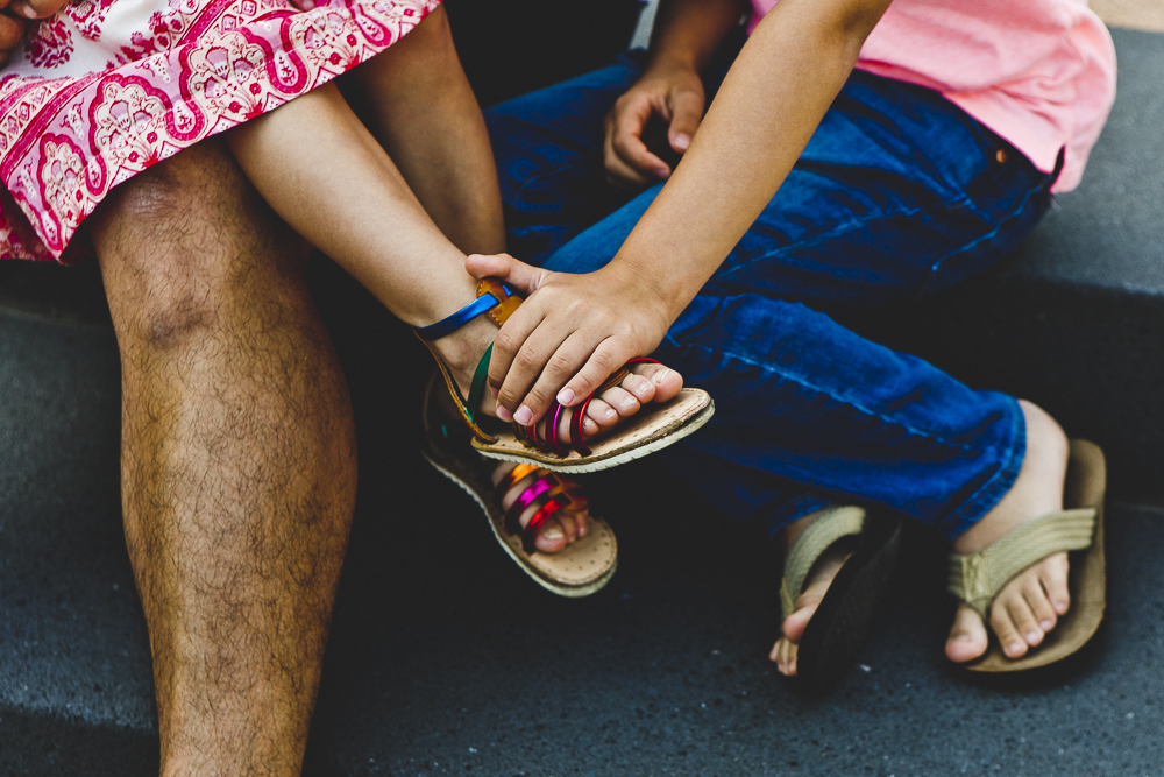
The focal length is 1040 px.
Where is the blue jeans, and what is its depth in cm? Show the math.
Location: (802, 259)
Edges: (527, 96), (1021, 450)
Size in pixels = sqrt((1021 - 527)**2 + (450 - 96)**2) = 608 px
Physical size ~ 36.0 cm
Depth = focal length * physical size / size in pixels = 1040 * 36.0 / 608 = 61.6 cm
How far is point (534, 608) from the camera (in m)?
0.64
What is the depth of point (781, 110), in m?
0.52
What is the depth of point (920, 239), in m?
0.63
